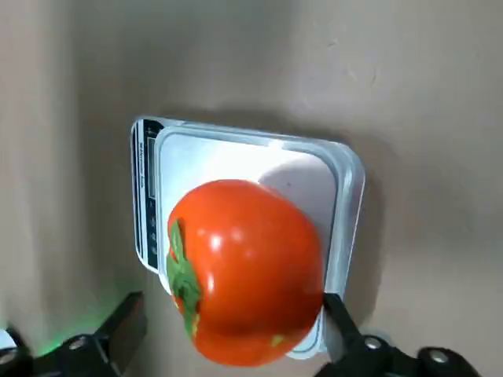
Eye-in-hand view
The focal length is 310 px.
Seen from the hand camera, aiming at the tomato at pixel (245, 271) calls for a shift up.
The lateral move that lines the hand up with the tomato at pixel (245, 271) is 6 millimetres to the right.
